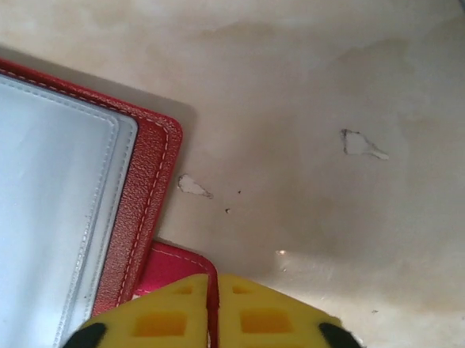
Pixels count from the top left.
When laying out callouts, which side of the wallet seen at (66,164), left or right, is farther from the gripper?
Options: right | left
left
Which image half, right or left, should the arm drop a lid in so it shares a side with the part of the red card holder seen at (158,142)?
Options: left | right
left
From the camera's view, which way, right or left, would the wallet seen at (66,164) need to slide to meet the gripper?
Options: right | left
right
